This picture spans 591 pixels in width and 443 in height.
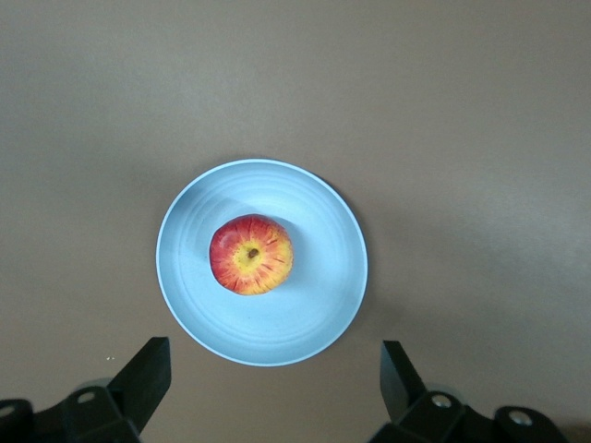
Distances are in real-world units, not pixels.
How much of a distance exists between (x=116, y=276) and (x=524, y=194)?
40.8cm

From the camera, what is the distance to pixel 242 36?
323mm

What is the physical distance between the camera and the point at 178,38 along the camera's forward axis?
329mm

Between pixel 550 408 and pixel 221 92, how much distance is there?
0.446 m

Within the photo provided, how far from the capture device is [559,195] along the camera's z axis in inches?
12.56

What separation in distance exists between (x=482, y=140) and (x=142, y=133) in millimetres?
318

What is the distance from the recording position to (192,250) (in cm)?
35.6

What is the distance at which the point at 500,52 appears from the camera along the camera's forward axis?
0.998ft

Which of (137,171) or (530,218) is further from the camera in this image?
(137,171)

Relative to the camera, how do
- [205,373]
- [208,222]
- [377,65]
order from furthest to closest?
[205,373]
[208,222]
[377,65]

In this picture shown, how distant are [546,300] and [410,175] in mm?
176

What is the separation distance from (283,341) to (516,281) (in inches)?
9.04

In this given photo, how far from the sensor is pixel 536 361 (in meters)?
0.347

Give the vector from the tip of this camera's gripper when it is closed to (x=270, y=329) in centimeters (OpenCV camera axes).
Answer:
(-1.8, 4.2, 19.3)

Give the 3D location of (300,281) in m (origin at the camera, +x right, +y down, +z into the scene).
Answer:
(0.002, 0.055, 0.350)

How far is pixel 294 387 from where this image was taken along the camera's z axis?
1.238 ft

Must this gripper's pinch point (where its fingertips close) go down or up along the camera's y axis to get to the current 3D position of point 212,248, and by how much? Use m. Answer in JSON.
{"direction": "up", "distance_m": 0.043}

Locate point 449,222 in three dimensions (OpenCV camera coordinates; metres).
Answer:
(0.141, -0.002, 0.333)

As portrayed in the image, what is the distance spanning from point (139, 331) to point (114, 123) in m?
0.218

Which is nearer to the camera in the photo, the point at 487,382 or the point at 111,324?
the point at 487,382

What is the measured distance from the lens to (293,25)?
1.040 feet

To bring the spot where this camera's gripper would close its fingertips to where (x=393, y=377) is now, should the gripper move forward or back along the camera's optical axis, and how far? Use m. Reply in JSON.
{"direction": "back", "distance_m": 0.036}

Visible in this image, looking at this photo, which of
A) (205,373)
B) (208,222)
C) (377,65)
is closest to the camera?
(377,65)

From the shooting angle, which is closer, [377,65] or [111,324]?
[377,65]

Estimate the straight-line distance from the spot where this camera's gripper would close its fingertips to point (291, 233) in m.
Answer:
0.189

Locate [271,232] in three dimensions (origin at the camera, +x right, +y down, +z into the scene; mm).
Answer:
(-22, 5, 292)

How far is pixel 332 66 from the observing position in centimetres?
32.0
